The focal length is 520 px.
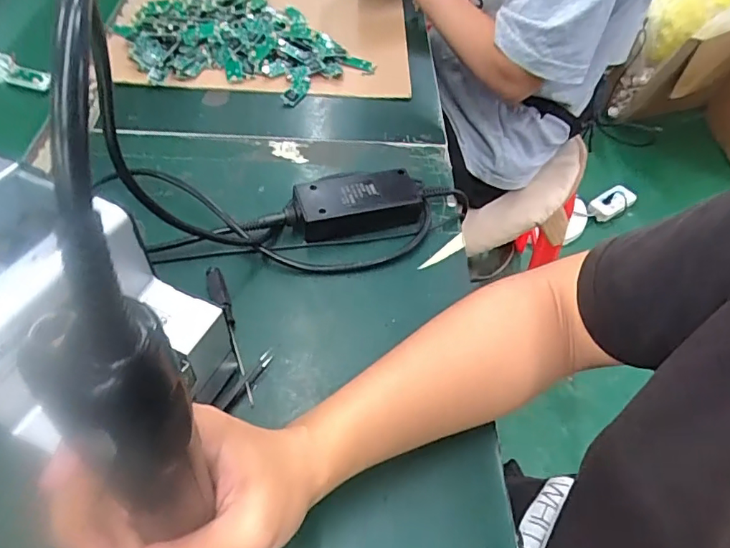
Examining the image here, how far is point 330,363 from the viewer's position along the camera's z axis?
414mm

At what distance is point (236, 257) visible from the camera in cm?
46.7

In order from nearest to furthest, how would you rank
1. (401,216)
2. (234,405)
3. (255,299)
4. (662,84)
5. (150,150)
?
(234,405) → (255,299) → (401,216) → (150,150) → (662,84)

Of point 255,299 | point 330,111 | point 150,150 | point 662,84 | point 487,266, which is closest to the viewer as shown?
point 255,299

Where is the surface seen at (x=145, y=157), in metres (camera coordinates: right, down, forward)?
(-0.233, -0.124, 0.554)

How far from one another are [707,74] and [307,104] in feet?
5.877

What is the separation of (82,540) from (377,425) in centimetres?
16.3

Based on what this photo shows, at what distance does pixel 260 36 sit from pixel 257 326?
0.432m

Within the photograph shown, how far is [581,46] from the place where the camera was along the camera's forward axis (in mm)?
661

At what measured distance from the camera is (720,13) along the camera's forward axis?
1.765 meters

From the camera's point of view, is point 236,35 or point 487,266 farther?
point 487,266

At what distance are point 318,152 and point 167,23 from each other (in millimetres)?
311

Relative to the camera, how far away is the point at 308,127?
0.602 m

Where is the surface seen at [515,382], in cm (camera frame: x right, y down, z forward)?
(10.4, 7.5, 36.2)

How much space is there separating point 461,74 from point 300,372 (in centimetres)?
61.2

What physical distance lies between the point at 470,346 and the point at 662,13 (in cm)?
192.1

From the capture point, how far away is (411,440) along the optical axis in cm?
33.8

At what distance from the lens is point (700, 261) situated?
282 mm

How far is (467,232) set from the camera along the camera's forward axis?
3.071 feet

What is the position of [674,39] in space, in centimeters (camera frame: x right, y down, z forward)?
(106.3, -80.7, 178.8)

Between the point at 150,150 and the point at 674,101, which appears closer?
the point at 150,150

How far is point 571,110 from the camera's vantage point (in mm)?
857

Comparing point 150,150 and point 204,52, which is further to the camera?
point 204,52
